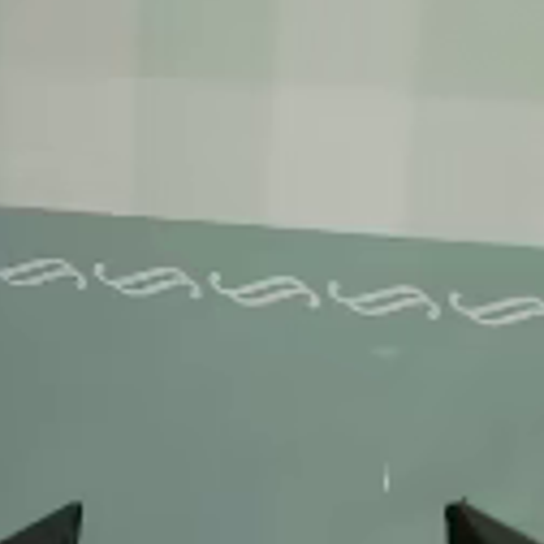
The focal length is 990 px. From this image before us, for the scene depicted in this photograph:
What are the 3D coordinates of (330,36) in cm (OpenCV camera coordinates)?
(1.6, -6.6, 28.5)

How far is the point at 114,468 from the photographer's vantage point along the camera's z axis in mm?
307

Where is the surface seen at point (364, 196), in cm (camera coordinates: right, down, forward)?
(2.7, -2.2, 29.0)

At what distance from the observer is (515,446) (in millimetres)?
295

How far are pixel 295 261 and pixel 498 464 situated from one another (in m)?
0.087

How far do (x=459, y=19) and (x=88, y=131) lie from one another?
4.36 inches

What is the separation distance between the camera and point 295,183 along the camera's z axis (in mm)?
291

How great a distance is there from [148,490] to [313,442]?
5.4cm

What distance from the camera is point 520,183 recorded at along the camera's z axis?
28.6 centimetres

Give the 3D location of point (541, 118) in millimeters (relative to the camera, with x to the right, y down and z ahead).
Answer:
(76, -43, 284)

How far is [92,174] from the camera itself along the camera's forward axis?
29.6 cm

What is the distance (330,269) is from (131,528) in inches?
4.10

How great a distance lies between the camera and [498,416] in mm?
294

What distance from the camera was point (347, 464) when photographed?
0.985 feet

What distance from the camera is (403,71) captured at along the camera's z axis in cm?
28.5

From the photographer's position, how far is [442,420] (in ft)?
0.971

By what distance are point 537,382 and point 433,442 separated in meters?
0.035
